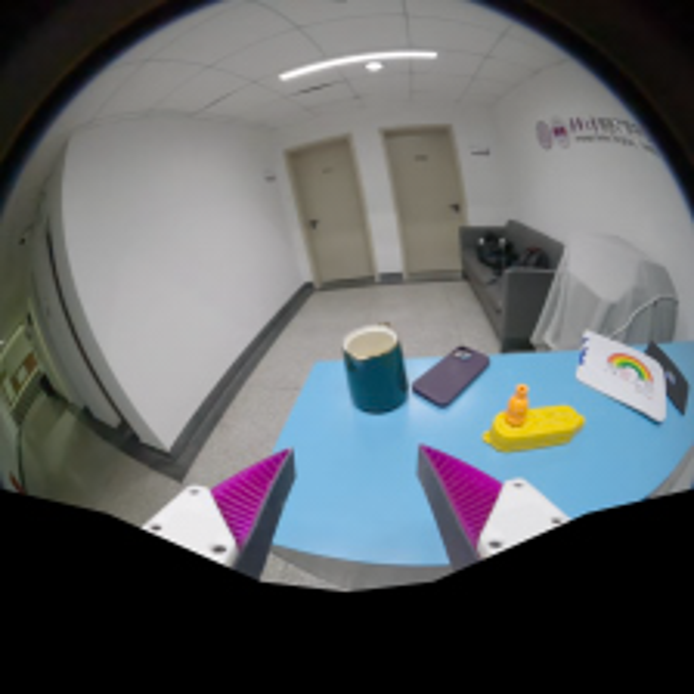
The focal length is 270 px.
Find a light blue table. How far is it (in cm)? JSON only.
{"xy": [373, 466], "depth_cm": 35.8}
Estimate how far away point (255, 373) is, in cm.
226.3
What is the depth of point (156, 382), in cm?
139.1
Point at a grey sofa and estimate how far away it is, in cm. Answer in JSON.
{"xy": [512, 286], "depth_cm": 149.0}
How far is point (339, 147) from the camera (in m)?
2.845
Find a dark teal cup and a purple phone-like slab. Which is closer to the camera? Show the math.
Dark teal cup: pixel (373, 367), depth ≈ 39.4 cm
Purple phone-like slab: pixel (450, 376), depth ≈ 46.9 cm
Comparison: 39.4 < 46.9
Closer to the camera: dark teal cup
